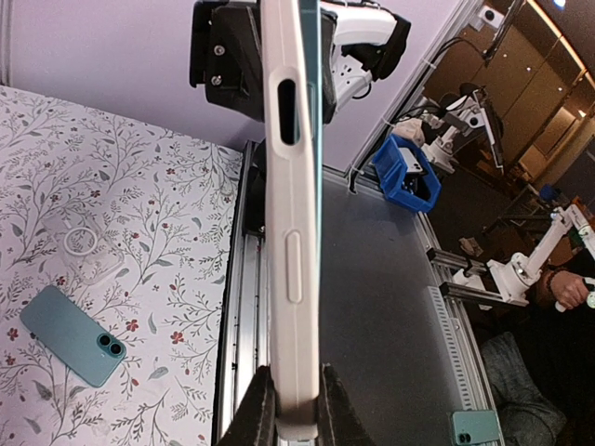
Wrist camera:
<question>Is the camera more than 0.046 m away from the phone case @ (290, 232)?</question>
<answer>yep</answer>
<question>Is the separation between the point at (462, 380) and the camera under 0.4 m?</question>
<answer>nope</answer>
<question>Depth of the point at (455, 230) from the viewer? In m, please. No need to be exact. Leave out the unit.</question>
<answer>2.81</answer>
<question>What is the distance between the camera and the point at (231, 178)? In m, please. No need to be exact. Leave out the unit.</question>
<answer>0.66</answer>
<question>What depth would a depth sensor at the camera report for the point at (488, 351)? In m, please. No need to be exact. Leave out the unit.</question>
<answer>0.78</answer>
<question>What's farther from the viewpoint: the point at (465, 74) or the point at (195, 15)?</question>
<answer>point at (465, 74)</answer>
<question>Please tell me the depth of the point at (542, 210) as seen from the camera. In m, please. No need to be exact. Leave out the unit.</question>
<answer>2.57</answer>
